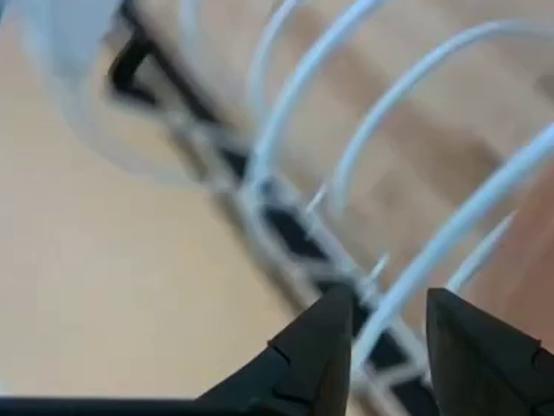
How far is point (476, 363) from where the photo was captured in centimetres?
6.9

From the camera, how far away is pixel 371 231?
34.7 centimetres

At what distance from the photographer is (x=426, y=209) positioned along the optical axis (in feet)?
1.04

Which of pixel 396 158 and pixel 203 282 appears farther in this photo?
pixel 203 282

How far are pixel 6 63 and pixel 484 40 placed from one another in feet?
2.69

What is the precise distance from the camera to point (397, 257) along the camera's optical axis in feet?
1.08

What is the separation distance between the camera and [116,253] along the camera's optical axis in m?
0.60

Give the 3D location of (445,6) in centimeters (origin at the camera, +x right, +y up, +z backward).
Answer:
(11.5, 13.8, -31.6)

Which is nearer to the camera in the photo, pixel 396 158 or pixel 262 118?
pixel 396 158

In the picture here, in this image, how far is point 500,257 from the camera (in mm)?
281

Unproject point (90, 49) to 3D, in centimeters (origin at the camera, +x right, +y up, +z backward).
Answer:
(-9.0, 7.8, -25.3)

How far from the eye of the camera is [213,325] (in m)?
0.47

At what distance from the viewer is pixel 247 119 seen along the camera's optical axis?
0.44 meters

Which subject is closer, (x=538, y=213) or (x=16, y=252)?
(x=538, y=213)

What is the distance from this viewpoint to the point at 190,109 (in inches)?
18.80

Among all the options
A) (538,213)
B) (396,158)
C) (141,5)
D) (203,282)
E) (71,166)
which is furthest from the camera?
(71,166)

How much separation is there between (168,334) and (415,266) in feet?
1.03

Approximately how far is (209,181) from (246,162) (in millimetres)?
67

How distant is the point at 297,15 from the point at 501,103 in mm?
198

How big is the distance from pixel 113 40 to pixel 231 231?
30.6cm

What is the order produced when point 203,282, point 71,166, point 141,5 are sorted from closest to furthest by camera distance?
1. point 203,282
2. point 141,5
3. point 71,166

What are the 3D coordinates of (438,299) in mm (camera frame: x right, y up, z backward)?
(33, -19, -93)

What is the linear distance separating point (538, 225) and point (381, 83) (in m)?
0.15
